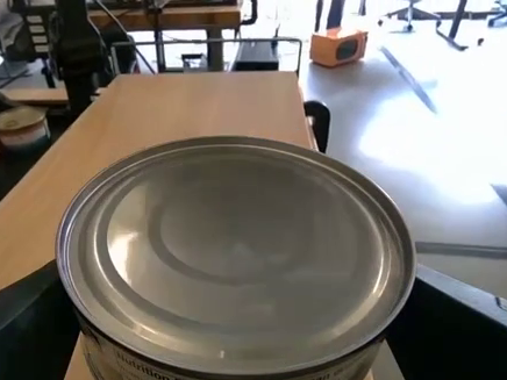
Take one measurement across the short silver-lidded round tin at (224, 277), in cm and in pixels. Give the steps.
True size ~ 7.6 cm
Edges: (61, 277), (414, 277)
Size in the image = 414 - 61 = 353 px
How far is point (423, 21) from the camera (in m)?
3.90
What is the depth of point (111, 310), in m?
0.08
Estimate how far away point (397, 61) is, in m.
3.53
